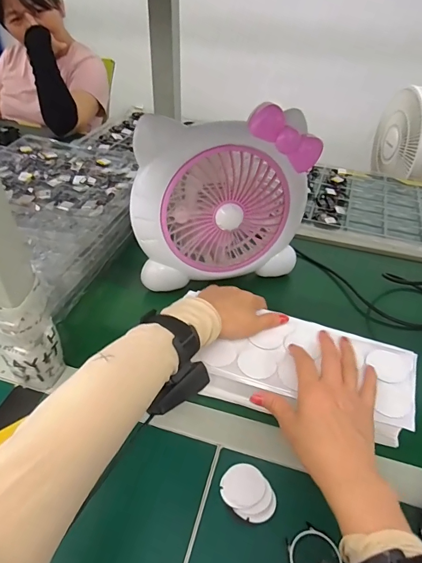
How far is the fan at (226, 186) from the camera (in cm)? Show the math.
Opposite edges: (133, 147), (323, 147)
Actual size ≈ 27.6 cm
Size in pixels = 323 - 133 = 190 px
Focal length ≈ 380 px
Depth = focal length · actual size / size in pixels = 380 · 27.6 / 190 = 55.2 cm
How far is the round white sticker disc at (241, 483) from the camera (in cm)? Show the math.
Opposite edges: (219, 483), (268, 483)
Actual size ≈ 4.8 cm
Size in pixels = 268 - 219 = 49 px
Depth = focal length · actual size / size in pixels = 380 · 4.8 / 49 = 37.2 cm
